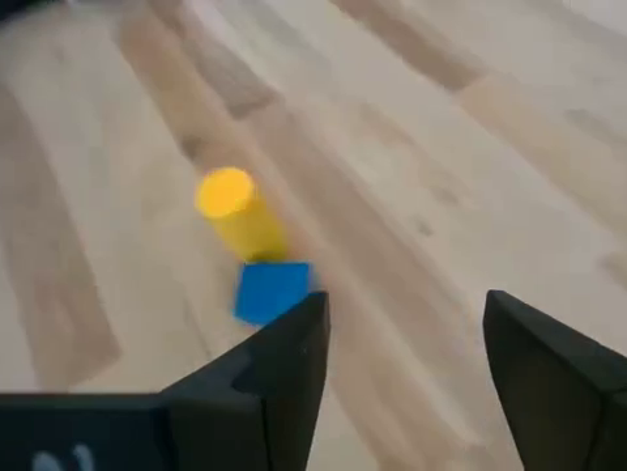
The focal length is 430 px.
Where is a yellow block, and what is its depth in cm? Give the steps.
Location: (231, 204)
Edges: (221, 236), (264, 202)
Apparent size = √((264 - 221)² + (236 - 202)²) = 55 px
Physical size ≈ 2.9 cm
Depth = focal length · physical size / apparent size = 430 · 2.9 / 55 = 22.7 cm
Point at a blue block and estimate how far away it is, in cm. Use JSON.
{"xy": [274, 283], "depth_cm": 22.9}
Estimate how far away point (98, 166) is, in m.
0.322
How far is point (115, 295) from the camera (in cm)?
26.4
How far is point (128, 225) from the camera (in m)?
0.290
